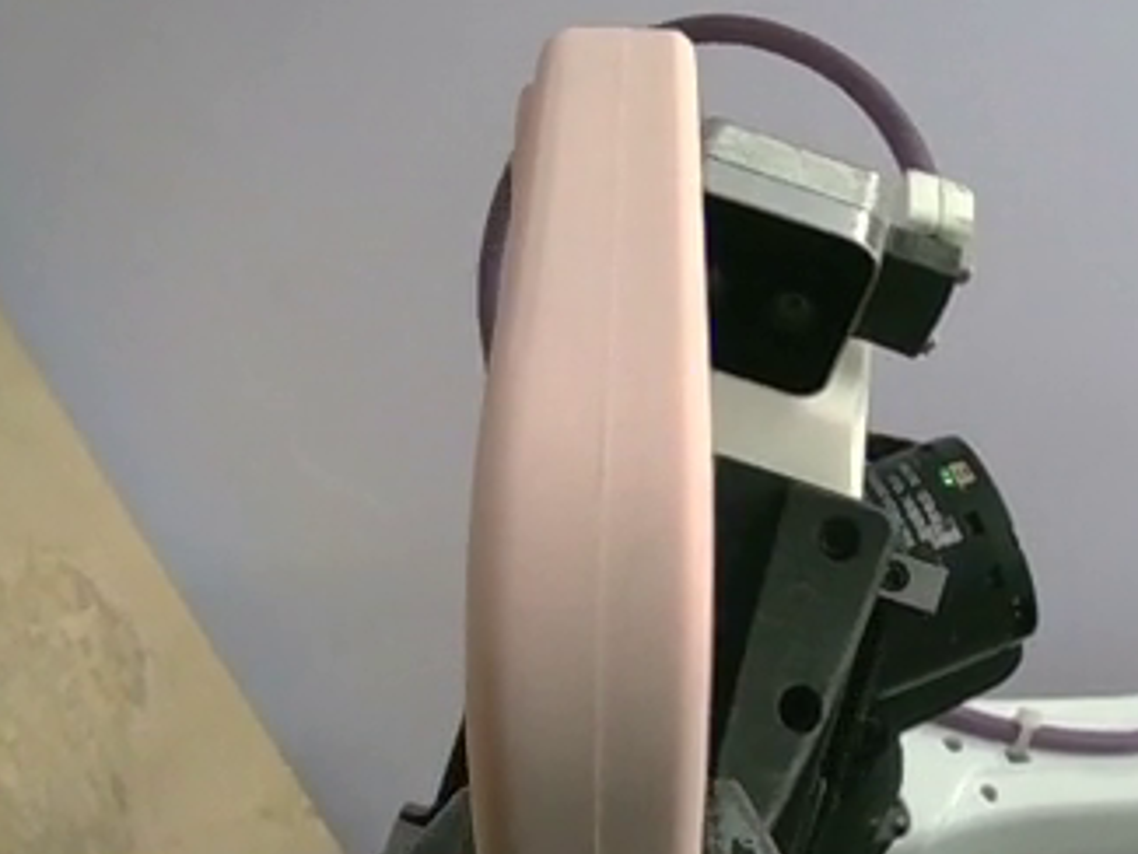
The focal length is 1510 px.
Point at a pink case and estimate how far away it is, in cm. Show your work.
Position in the image: (593, 435)
Opposite edges: (467, 701), (709, 701)
Size in pixels = 709 − 467 = 242 px
Real size ≈ 1.3 cm
Depth = focal length × real size ÷ size in pixels = 1510 × 1.3 ÷ 242 = 8.1 cm
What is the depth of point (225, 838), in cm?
68.7
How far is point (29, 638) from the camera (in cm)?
61.3
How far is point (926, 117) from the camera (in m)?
0.762
